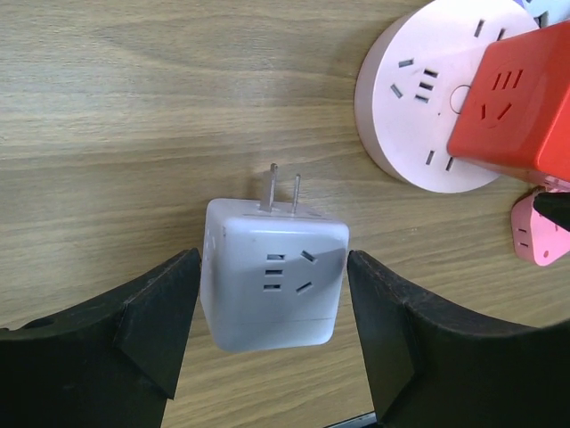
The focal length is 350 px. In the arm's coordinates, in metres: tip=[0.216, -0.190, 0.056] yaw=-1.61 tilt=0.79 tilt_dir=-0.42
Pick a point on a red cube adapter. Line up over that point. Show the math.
Red cube adapter: pixel (511, 131)
Going straight down, the gripper lands at: (273, 256)
Offset right in the picture ≈ 0.096 m
Offset up in the picture ≈ 0.052 m
Picture right, in the arm's axes = (cos(yaw), sin(yaw)) = (cos(-1.61), sin(-1.61)) = (-0.039, -0.999)
Picture up, in the arm's axes = (-sin(yaw), cos(yaw)) = (0.999, -0.039)
Move = offset right · picture right + offset up · picture up = 0.096 · (-0.039, -0.999) + 0.052 · (0.999, -0.039) = (0.048, -0.098) m
Goal = tip + move = (0.216, -0.190) + (0.048, -0.098) = (0.264, -0.288) m
Length of the move = √(0.048² + (-0.098)²) = 0.109 m
Already lined up (within 0.02 m)? 0.109 ≥ 0.02, so no
